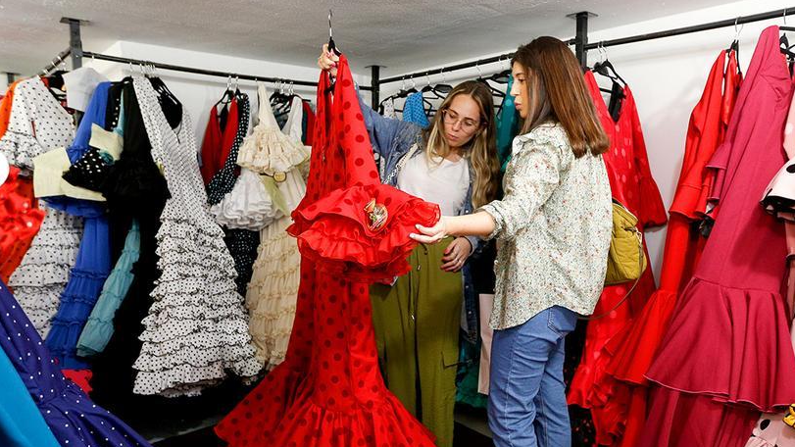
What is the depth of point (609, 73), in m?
2.508
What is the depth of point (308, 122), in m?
3.062
